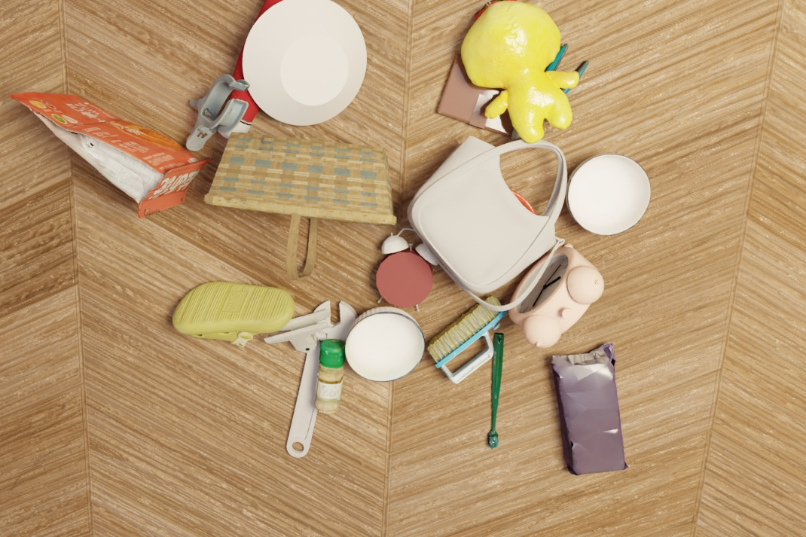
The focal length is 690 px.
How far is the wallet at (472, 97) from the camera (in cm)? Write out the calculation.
Endpoints: (438, 103), (513, 130)
Real size: about 11.2 cm
Size in pixels = sqrt((513 - 438)^2 + (130 - 103)^2) = 80 px
Depth = focal length * real size / size in pixels = 690 * 11.2 / 80 = 96.6 cm
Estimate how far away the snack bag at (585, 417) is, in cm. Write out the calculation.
Endpoints: (582, 353), (595, 473)
Real size: about 18.4 cm
Size in pixels = sqrt((595 - 582)^2 + (473 - 353)^2) = 121 px
Depth = focal length * real size / size in pixels = 690 * 18.4 / 121 = 104.9 cm
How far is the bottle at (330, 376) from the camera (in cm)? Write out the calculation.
Endpoints: (333, 338), (327, 413)
Real size: about 11.4 cm
Size in pixels = sqrt((333 - 327)^2 + (413 - 338)^2) = 75 px
Depth = focal length * real size / size in pixels = 690 * 11.4 / 75 = 104.9 cm
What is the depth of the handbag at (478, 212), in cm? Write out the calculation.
Endpoints: (487, 143), (487, 307)
Real size: about 22.5 cm
Size in pixels = 307 - 143 = 164 px
Depth = focal length * real size / size in pixels = 690 * 22.5 / 164 = 94.7 cm
